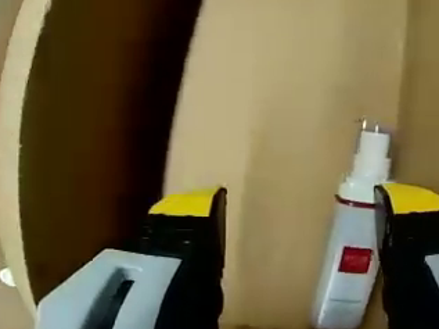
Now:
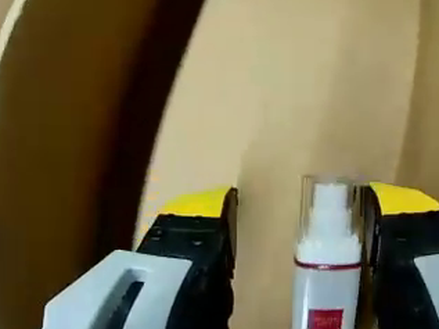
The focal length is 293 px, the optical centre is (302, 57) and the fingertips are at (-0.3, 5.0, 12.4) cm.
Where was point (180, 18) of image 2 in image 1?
[184, 8]
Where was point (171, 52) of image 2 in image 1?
[178, 42]
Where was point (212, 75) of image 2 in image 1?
[220, 60]
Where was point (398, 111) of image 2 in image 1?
[392, 80]
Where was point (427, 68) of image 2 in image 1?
[416, 38]
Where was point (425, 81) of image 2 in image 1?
[415, 50]
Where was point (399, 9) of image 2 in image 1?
out of view
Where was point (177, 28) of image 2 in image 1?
[182, 18]
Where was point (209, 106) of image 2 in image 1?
[220, 89]
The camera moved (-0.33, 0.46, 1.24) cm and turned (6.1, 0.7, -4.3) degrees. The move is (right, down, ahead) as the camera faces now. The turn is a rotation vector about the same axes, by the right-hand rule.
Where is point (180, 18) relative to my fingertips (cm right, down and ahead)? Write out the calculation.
In image 1: (184, 8)
Lens distortion: too large to triangulate
Depth by eye: about 15.3 cm
Right of the camera: about -6.8 cm
Down from the camera: about -2.2 cm
Offset = (right, down, depth) - fingertips = (-6.8, -2.2, 15.3) - (-0.3, 5.0, 12.4) = (-6.5, -7.2, 2.9) cm
Between the fingers? no
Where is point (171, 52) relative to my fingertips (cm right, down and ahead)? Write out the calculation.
In image 1: (178, 42)
Lens distortion: too large to triangulate
Depth by eye: about 14.6 cm
Right of the camera: about -7.1 cm
Down from the camera: about -0.3 cm
Offset = (right, down, depth) - fingertips = (-7.1, -0.3, 14.6) - (-0.3, 5.0, 12.4) = (-6.8, -5.3, 2.2) cm
Between the fingers? no
